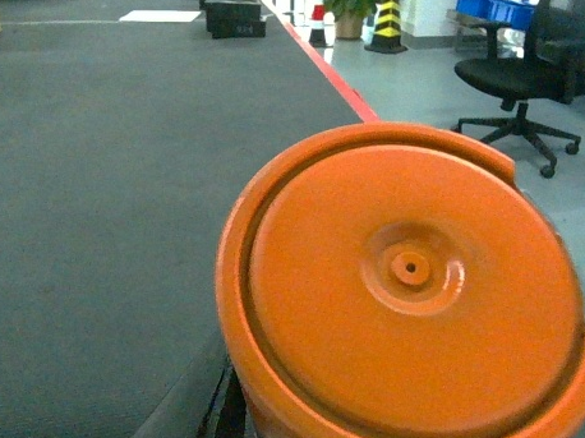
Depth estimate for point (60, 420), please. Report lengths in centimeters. about 34.2 cm
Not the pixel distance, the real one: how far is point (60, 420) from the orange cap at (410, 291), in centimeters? about 34.7 cm
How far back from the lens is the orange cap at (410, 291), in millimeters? about 65 mm
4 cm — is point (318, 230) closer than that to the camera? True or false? false
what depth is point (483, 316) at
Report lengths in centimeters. about 6.4 cm
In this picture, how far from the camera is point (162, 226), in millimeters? about 533 mm
